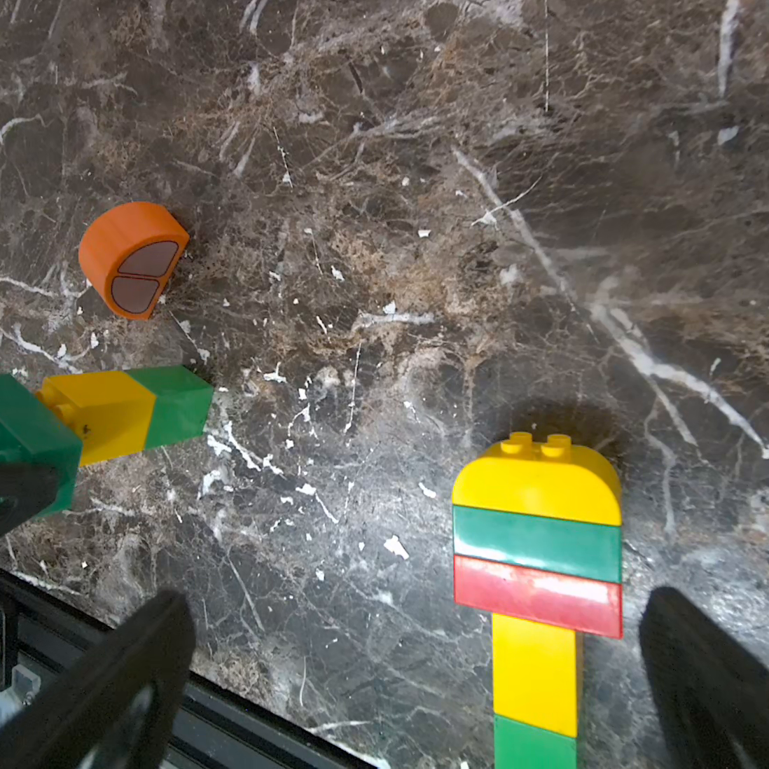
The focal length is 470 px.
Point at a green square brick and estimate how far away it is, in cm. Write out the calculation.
Pixel: (183, 393)
Edges: (166, 367), (184, 440)
Span in pixels = sqrt((184 - 166)**2 + (440 - 367)**2) = 75 px
Physical span ~ 4.2 cm
Depth = focal length * physical span / span in pixels = 470 * 4.2 / 75 = 26.3 cm
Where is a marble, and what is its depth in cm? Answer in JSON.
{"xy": [659, 192], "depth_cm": 18.6}
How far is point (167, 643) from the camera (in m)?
0.087
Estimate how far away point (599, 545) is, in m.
0.169
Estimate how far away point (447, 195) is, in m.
0.222
